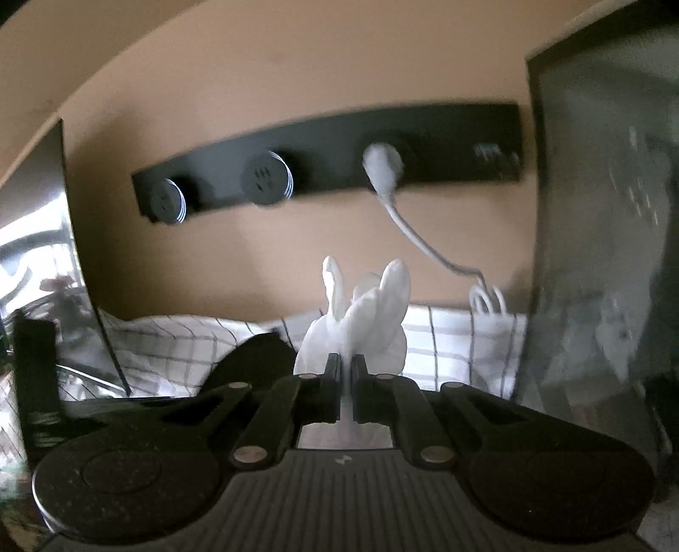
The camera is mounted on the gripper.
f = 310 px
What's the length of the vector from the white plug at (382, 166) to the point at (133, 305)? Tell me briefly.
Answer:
About 45.3 cm apart.
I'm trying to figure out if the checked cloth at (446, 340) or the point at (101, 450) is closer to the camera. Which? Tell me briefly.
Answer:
Looks like the point at (101, 450).
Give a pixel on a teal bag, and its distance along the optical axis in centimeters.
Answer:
I can't answer that: there isn't a teal bag in the photo.
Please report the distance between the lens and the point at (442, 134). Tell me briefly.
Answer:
Roughly 23.9 cm.
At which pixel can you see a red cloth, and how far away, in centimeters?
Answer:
I can't tell, because I don't see any red cloth.
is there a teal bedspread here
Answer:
no
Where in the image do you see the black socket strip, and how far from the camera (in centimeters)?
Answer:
(446, 145), 24.3 cm
